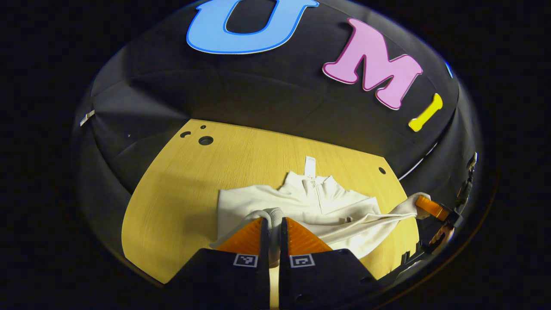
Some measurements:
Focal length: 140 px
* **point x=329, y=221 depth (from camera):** 318 mm.
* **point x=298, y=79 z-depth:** 322 mm.
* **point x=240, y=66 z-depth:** 286 mm.
